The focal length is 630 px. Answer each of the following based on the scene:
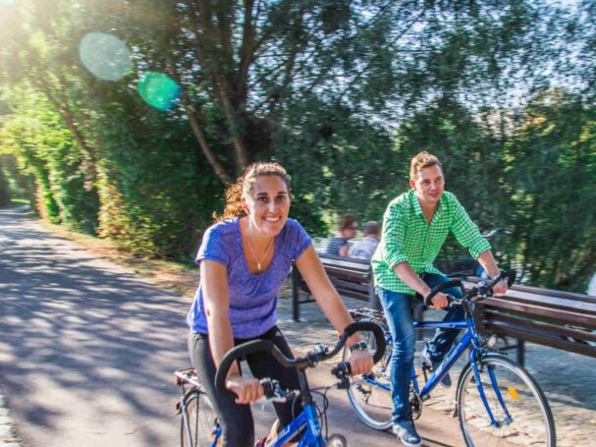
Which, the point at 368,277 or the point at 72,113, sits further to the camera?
the point at 72,113

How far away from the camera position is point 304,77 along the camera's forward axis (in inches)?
445

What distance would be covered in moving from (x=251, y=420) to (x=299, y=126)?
863 cm

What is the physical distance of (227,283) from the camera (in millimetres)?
2789

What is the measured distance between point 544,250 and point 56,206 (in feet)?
102

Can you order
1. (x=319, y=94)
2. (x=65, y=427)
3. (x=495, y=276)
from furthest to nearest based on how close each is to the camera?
(x=319, y=94), (x=65, y=427), (x=495, y=276)

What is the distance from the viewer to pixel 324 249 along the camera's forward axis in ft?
31.9

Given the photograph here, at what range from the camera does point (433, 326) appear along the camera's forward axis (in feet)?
14.6

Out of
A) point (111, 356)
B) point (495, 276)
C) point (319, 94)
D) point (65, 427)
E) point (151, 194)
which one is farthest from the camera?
point (151, 194)

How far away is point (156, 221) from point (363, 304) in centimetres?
932

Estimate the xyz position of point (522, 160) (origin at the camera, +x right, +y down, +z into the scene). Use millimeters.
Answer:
(3355, -942, 9030)

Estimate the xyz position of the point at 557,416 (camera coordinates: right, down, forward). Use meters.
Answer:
(2.13, 1.59, 4.92)

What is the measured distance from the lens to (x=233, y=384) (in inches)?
90.8

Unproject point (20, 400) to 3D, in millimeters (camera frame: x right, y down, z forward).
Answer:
(-2431, 1565, 5880)

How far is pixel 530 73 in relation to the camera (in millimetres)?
9220

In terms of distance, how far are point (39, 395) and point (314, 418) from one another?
4.38 m

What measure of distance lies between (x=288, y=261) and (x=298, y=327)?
5634 mm

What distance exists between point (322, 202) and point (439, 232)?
21.6ft

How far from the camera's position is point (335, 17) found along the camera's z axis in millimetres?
10835

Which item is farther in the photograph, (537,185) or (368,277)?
(537,185)

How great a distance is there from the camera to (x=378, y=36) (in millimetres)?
9837

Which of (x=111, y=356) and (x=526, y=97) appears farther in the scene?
(x=526, y=97)

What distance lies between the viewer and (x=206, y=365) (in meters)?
2.85
